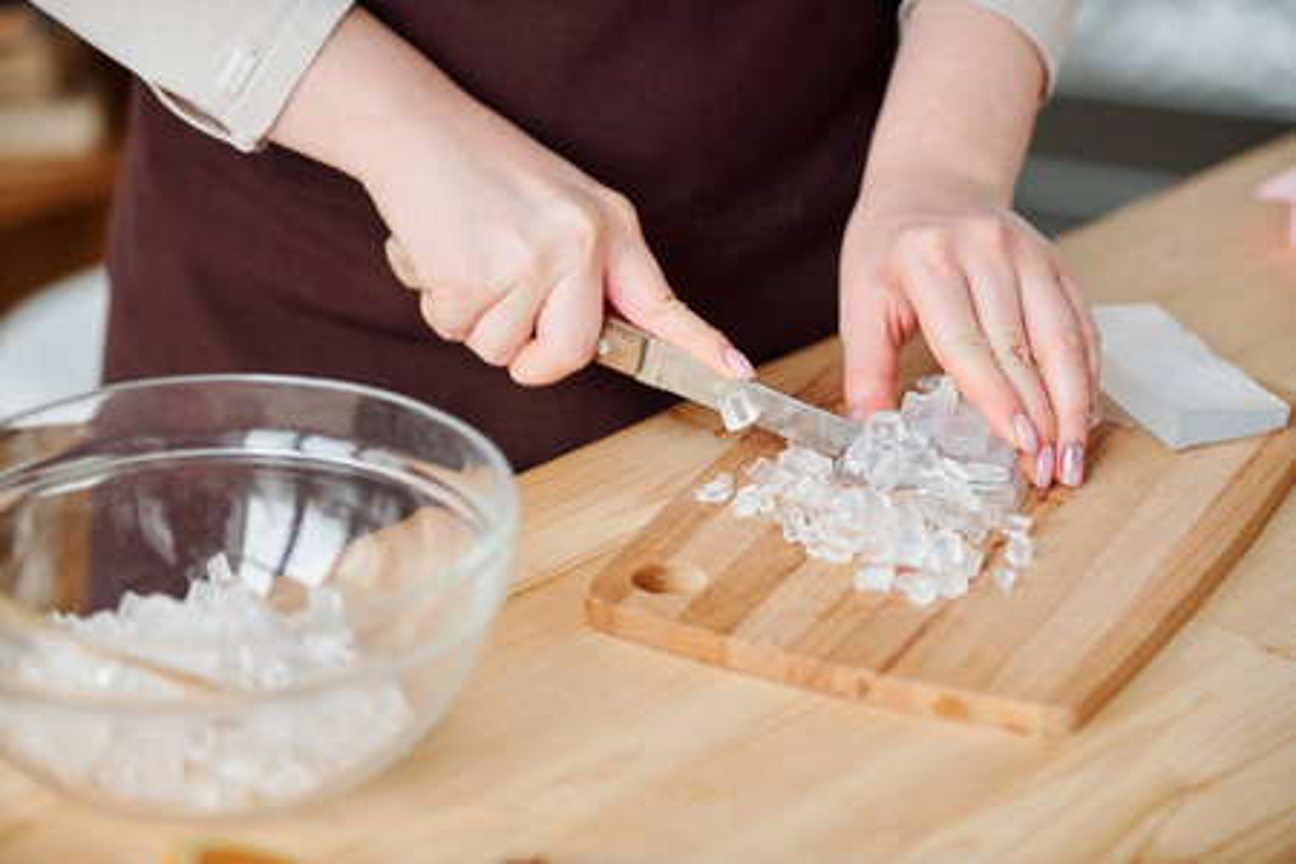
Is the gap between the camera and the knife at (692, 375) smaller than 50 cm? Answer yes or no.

No.

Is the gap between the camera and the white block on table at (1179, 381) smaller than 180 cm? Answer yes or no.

Yes.

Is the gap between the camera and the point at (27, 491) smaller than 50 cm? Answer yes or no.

No.

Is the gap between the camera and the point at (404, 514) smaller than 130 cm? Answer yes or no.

Yes.

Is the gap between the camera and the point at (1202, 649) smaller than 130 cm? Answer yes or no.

Yes.

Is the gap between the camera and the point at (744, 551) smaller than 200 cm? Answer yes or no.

Yes.

